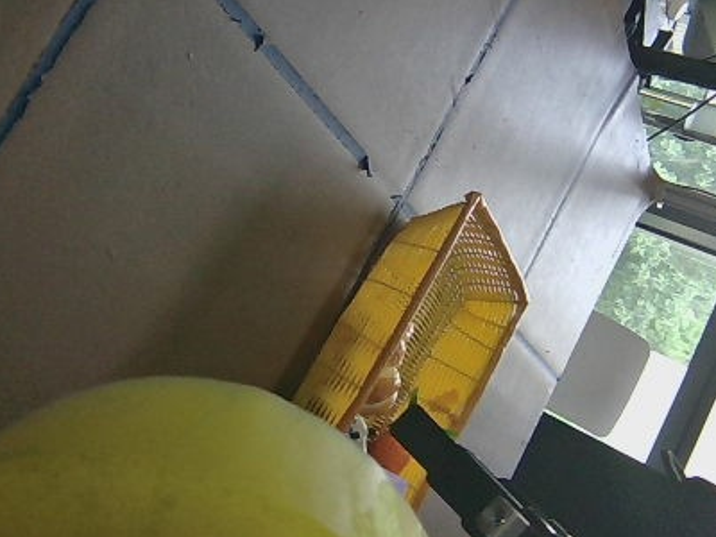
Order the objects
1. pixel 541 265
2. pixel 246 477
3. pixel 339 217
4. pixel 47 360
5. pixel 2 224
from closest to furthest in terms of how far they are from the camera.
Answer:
pixel 246 477 → pixel 2 224 → pixel 47 360 → pixel 339 217 → pixel 541 265

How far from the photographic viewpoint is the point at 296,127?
0.60 m

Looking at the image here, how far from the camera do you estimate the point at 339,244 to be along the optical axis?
0.71 m

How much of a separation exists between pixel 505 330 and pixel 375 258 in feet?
0.85

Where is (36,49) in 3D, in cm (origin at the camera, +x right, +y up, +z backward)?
(-16.0, 10.9, -40.9)

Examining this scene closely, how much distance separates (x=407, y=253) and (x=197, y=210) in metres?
0.25

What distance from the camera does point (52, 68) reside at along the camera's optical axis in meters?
0.42

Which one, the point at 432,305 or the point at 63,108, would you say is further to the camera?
the point at 432,305

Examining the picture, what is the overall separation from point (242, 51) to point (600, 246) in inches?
38.88

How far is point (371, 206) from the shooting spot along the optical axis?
0.73 m

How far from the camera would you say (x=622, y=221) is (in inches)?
56.65

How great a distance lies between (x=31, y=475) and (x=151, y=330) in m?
0.42

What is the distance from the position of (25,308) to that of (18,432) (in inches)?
12.91

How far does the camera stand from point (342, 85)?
0.63 metres

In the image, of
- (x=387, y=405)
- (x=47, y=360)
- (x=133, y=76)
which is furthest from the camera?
(x=387, y=405)

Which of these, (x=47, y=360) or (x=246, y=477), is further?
(x=47, y=360)

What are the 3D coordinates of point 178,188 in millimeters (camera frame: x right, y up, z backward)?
(-114, 51, -528)

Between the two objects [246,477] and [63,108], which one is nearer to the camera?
[246,477]

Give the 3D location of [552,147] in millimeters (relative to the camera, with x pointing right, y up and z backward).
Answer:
(243, 151, -1035)

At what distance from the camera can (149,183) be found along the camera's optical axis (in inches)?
19.93

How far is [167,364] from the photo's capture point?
0.59 meters

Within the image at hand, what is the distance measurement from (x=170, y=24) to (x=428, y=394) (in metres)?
0.58

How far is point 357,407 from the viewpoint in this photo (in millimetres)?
691
